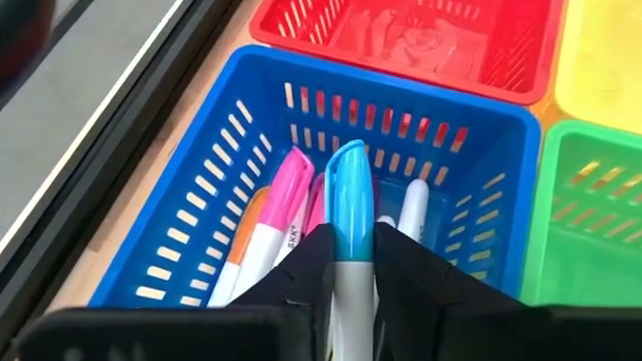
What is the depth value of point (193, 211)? Around 12.8 cm.
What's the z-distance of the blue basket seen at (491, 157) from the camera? Around 12.5 cm.
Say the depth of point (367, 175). Around 10.6 cm.
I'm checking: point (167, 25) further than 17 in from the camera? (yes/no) No.
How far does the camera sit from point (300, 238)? Around 14.6 cm.
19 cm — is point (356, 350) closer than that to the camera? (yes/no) Yes.
